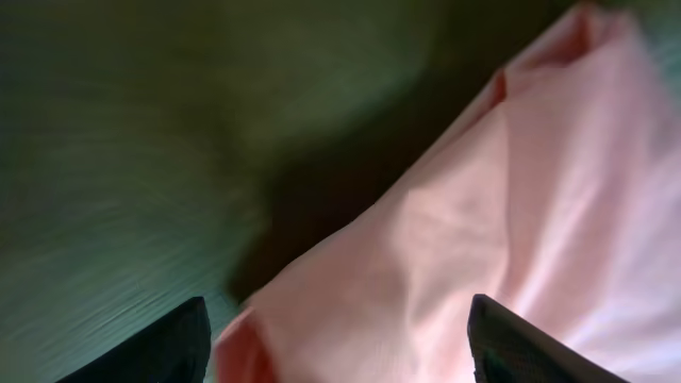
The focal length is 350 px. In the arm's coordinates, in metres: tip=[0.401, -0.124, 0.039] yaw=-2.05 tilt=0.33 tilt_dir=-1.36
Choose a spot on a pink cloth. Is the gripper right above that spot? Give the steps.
Pink cloth: at (528, 217)
Going straight down, the gripper lands at: (310, 249)
Offset right in the picture ≈ 0.105 m
Offset up in the picture ≈ 0.005 m
Picture right, in the arm's axes = (cos(yaw), sin(yaw)) = (cos(-2.05), sin(-2.05)) = (-0.461, -0.887)
Picture up, in the arm's axes = (-sin(yaw), cos(yaw)) = (0.887, -0.461)
Move = offset right × picture right + offset up × picture up = 0.105 × (-0.461, -0.887) + 0.005 × (0.887, -0.461) = (-0.044, -0.095) m
New position = tip + move = (0.401, -0.124) + (-0.044, -0.095) = (0.357, -0.219) m
Length of the move = √((-0.044)² + (-0.095)²) = 0.105 m
Lined up (within 0.02 m)? 0.105 ≥ 0.02, so no
